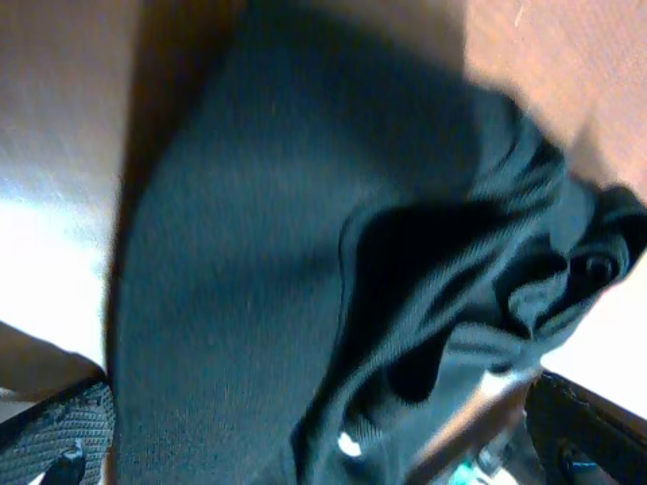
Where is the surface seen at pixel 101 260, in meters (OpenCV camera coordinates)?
(-0.041, 0.003, 0.081)

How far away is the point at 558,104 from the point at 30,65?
0.682 ft

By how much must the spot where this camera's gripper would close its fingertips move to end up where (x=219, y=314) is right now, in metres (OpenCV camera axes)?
(-0.023, -0.017, 0.009)

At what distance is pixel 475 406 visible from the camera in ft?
1.388

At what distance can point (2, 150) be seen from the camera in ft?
0.204

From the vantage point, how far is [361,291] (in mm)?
129

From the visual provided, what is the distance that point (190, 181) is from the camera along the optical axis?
3.32 inches

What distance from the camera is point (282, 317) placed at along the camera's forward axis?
0.116 meters

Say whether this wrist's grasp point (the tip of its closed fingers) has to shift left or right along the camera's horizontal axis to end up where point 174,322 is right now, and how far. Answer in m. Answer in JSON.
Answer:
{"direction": "left", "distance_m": 0.031}

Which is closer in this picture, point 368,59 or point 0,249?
point 0,249

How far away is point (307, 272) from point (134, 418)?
0.177ft

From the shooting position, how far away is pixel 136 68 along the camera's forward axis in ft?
0.227

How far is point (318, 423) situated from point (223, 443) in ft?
0.106

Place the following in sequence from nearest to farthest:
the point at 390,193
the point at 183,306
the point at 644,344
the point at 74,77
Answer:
the point at 74,77 < the point at 183,306 < the point at 390,193 < the point at 644,344

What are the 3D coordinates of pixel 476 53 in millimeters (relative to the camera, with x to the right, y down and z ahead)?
(47, -58, 134)

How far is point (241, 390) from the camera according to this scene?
0.382ft

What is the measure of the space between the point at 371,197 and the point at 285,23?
4.9 cm

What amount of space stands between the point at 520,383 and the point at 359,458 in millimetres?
473

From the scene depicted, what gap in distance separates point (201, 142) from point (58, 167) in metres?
0.024

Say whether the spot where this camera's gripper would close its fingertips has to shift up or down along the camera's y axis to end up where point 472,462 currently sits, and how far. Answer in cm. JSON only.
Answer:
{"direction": "down", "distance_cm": 19.6}

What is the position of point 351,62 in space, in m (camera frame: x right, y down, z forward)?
(0.006, -0.039, 0.095)

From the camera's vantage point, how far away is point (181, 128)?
0.259 feet

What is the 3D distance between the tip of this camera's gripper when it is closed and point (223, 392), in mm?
30

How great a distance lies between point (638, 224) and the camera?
23.4cm

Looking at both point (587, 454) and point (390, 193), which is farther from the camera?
point (390, 193)

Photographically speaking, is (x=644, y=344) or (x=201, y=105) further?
(x=644, y=344)

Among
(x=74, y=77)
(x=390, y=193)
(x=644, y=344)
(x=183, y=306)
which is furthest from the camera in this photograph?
(x=644, y=344)
